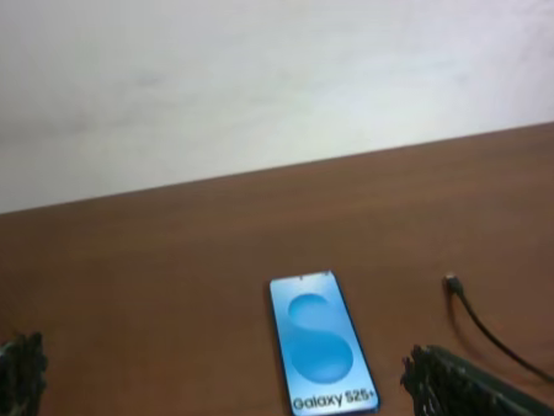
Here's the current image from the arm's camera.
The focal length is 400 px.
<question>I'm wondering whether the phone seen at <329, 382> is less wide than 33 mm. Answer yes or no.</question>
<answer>no</answer>
